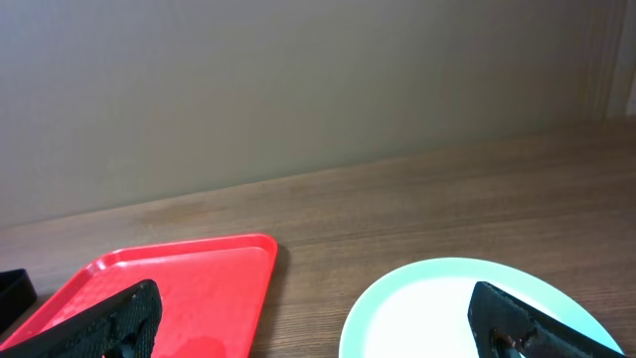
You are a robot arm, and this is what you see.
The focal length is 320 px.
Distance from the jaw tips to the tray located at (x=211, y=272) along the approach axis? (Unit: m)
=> 0.253 metres
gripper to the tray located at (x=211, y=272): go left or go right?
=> left
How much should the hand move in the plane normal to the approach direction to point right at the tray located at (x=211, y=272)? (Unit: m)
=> left 0.135 metres, down 0.212 metres
